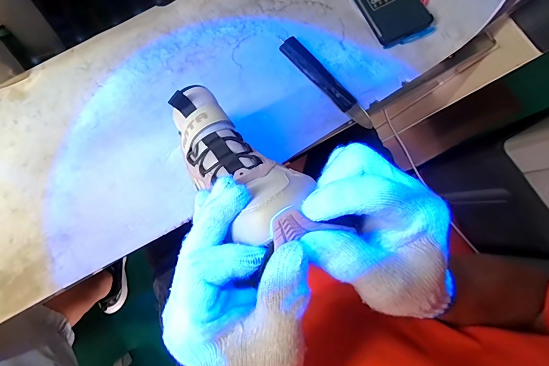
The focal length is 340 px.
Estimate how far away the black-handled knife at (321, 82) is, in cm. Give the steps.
Edge pixels: (284, 41), (373, 128)
True span across the line of sight: about 17.4 cm
Apparent span = sqrt((373 - 284)^2 + (128 - 41)^2) = 124 px
Distance from the camera = focal length * true span / apparent span = 340 * 17.4 / 124 = 47.7 cm
